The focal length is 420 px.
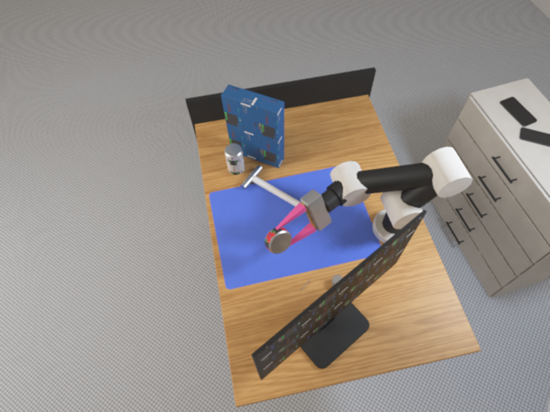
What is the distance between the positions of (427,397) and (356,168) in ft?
4.13

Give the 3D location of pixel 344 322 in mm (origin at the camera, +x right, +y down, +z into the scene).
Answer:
(221, 370, 1326)

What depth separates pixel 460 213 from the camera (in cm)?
221.7

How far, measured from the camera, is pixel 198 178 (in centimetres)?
260.2

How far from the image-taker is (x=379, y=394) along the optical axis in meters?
1.96

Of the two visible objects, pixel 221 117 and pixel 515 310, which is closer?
pixel 221 117

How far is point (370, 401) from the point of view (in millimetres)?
1949

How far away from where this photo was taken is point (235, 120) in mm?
1504

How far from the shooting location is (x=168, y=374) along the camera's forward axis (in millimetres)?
2028

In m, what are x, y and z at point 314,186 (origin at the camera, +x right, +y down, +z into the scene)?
(0.151, -0.075, 1.598)

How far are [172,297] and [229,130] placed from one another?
107.7 cm

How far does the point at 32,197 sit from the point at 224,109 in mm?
1721

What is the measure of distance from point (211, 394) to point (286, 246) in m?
1.06

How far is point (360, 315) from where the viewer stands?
1.34 meters

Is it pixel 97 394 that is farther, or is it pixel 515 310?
pixel 515 310

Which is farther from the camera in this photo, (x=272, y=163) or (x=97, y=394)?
(x=97, y=394)

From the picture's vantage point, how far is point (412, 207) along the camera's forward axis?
1.30m
